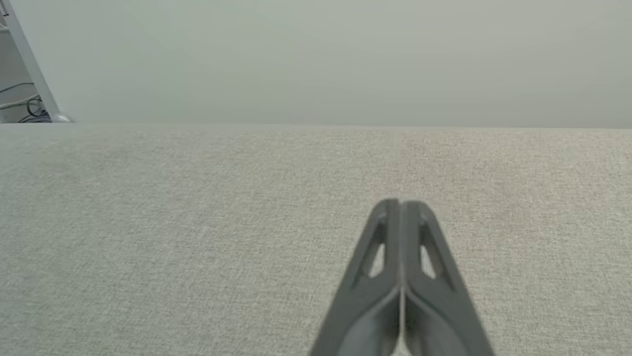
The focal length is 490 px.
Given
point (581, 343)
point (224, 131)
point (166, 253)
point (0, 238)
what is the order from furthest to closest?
1. point (224, 131)
2. point (0, 238)
3. point (166, 253)
4. point (581, 343)

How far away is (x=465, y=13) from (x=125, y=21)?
0.51 meters

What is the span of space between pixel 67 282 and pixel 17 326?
0.126 feet

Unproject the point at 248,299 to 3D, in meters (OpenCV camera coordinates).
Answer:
(-0.041, 0.076, 0.313)

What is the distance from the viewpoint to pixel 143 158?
0.49 metres

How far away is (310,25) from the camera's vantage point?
0.69 meters

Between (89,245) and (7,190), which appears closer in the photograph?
(89,245)

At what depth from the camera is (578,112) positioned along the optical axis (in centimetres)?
63.7

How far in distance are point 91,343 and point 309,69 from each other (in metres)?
0.51

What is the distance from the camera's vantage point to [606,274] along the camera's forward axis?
0.29 m

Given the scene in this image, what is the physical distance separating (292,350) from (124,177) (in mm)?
259

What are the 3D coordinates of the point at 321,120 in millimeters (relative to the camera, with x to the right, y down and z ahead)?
(10, -90, 774)

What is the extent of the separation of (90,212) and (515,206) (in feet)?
1.10

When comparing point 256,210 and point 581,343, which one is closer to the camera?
point 581,343

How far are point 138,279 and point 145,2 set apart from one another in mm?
539

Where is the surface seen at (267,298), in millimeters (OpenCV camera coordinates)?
(-29, 75, 311)

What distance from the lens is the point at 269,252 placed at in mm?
346

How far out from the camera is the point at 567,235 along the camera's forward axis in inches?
12.57

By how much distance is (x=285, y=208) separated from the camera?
1.264 feet

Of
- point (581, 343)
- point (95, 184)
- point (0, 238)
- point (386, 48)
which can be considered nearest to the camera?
point (581, 343)

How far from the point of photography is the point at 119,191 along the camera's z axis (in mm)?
439

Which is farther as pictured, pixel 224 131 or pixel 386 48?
pixel 386 48

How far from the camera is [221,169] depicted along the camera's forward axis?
17.80 inches
